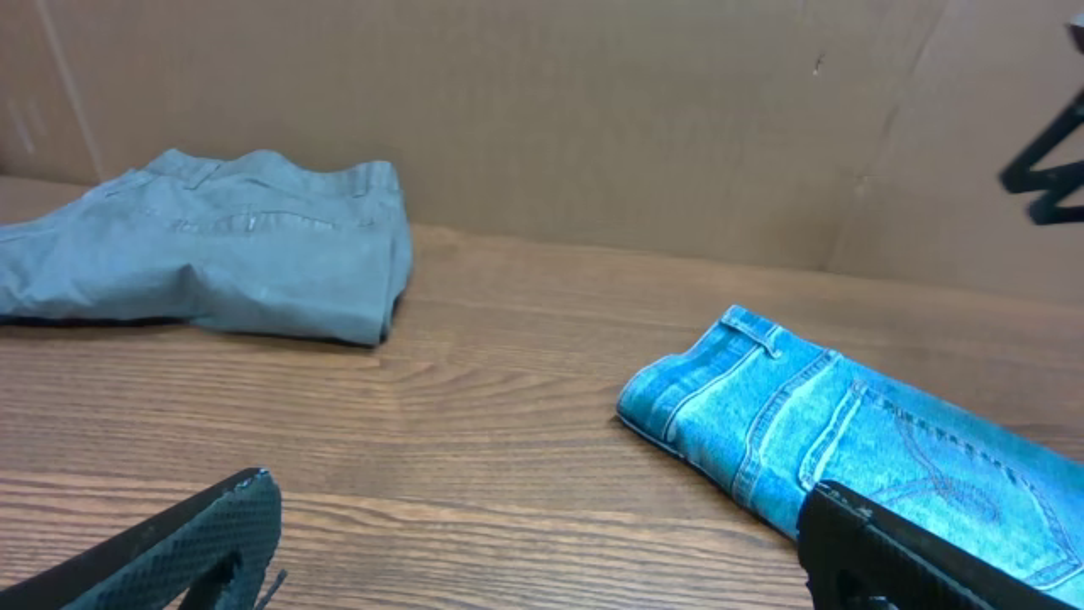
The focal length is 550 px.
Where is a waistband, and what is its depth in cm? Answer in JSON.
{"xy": [265, 166], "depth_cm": 51.0}
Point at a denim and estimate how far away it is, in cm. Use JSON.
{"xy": [781, 417], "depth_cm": 35.2}
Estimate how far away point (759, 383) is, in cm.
37.6
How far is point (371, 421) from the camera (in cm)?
33.8
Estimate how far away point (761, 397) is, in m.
0.36
